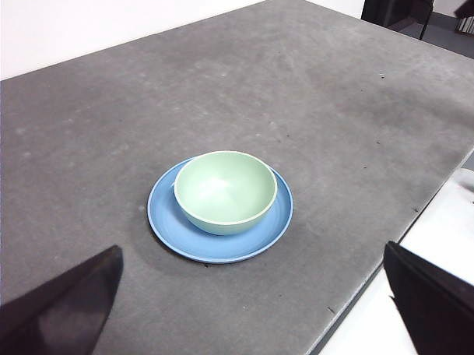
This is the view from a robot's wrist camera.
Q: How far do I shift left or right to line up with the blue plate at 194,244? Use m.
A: 0.079 metres left, approximately.
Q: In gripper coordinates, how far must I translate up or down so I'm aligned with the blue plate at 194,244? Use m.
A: Move the gripper 0.182 metres down.
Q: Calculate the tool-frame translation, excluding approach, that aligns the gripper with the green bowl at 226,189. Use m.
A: It's 0.044 metres left and 0.142 metres down.
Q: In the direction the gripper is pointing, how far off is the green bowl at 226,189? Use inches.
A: I'd say 14.8 inches.
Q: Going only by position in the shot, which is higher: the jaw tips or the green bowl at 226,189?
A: In the shot, the green bowl at 226,189 appears higher than the jaw tips.
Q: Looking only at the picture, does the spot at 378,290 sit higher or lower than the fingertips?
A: In the picture, the spot at 378,290 appears lower than the fingertips.
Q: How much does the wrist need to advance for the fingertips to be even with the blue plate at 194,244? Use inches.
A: Estimated 11.4 inches.
